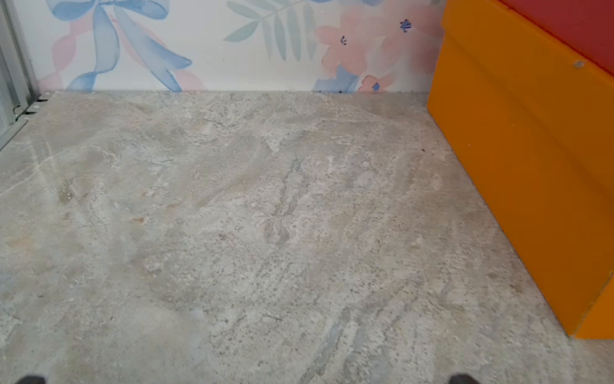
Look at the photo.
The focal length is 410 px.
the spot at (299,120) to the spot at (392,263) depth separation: 0.128 m
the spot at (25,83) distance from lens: 0.434 m
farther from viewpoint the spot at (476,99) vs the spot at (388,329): the spot at (476,99)
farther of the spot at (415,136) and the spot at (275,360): the spot at (415,136)
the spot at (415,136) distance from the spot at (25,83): 0.431 m
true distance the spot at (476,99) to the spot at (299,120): 0.154 m
